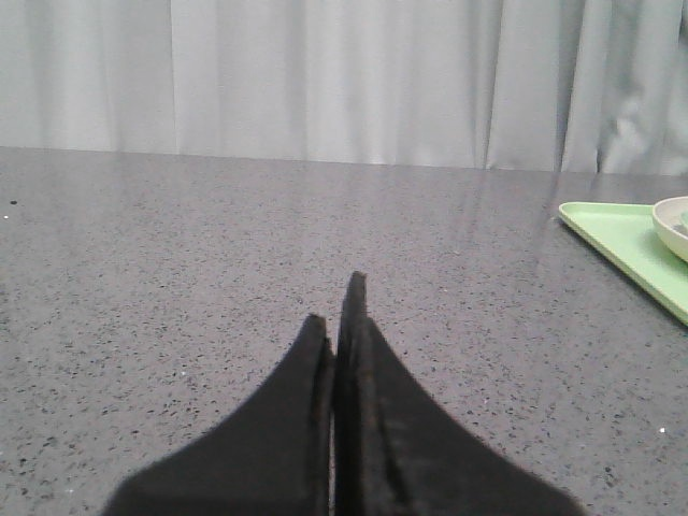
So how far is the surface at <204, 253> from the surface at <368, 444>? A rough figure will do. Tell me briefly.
It comes to 363 millimetres.
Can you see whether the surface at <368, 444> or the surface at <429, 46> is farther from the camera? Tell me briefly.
The surface at <429, 46> is the more distant one.
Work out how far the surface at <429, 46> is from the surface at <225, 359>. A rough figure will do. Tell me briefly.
Around 553 millimetres.
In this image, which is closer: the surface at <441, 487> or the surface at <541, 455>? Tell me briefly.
Pretty sure it's the surface at <441, 487>.
